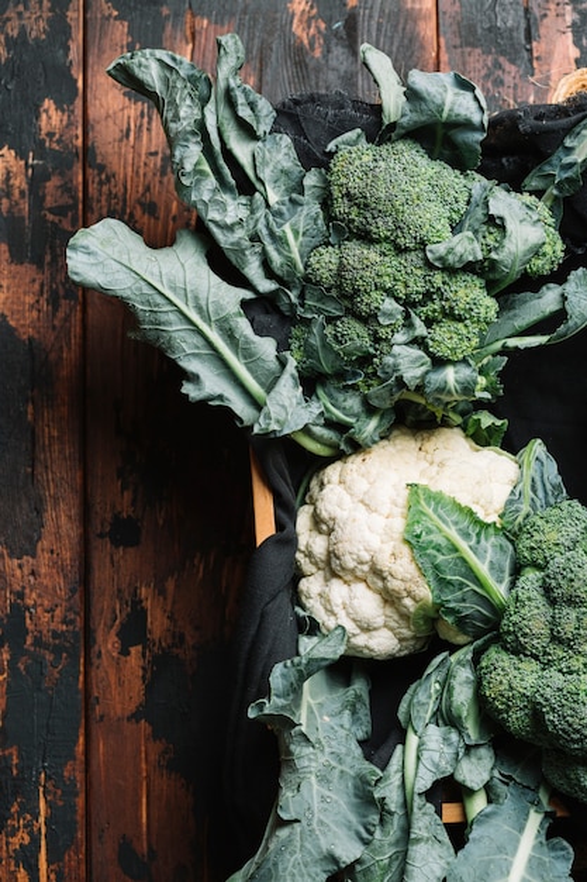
**narrower than 20 centimetres, the broccoli floret at (396,193)? Reply YES or NO.**
YES

**Please, the length of the cauliflower?**
About 15.9 centimetres

